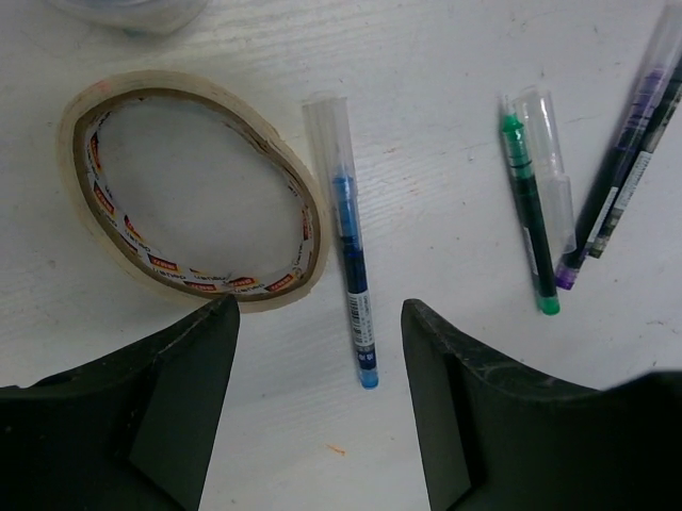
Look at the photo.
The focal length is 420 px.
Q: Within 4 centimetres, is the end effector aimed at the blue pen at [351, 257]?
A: yep
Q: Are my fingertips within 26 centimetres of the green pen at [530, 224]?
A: yep
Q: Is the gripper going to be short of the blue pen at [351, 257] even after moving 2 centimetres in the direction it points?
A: yep
